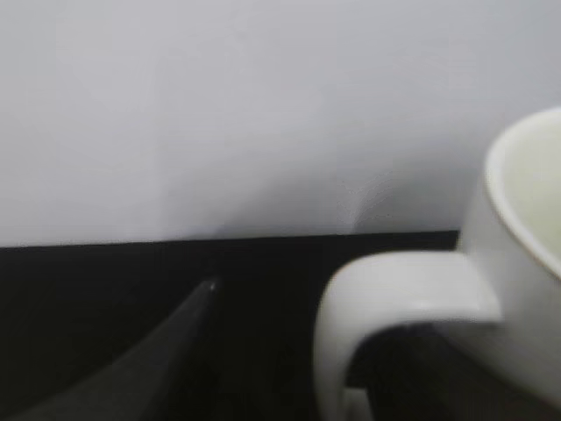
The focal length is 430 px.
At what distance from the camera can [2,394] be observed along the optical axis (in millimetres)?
145
